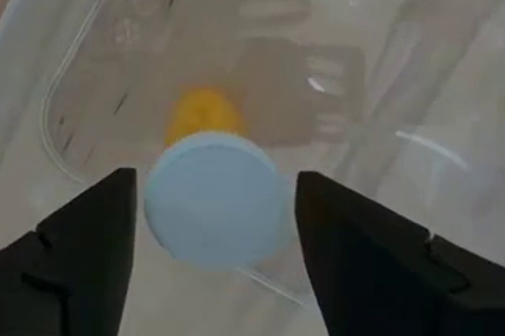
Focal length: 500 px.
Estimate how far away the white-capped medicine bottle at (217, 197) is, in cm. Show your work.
Real span ≈ 2.6 cm
Edge pixels: (192, 262), (242, 133)
Apparent span = √((242 - 192)² + (262 - 133)²) = 138 px
Depth = focal length · real span / apparent span = 500 · 2.6 / 138 = 9.4 cm
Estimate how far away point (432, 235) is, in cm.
7.4
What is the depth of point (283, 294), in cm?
16.6
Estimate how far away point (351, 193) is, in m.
0.092
